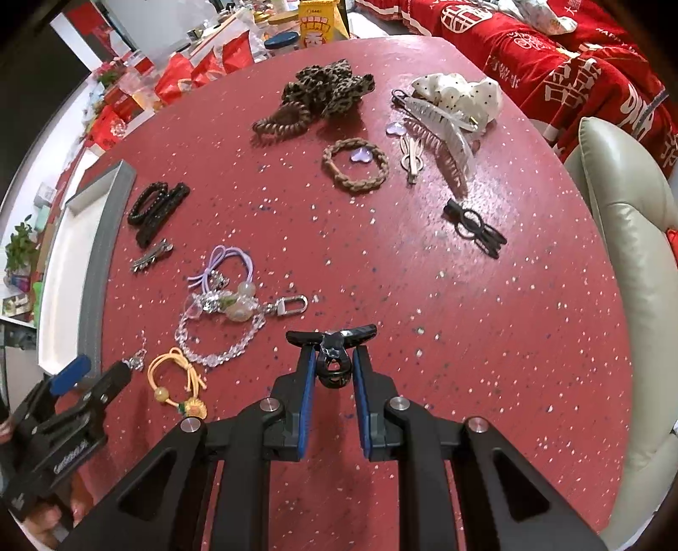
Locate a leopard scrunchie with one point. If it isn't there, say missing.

(326,91)

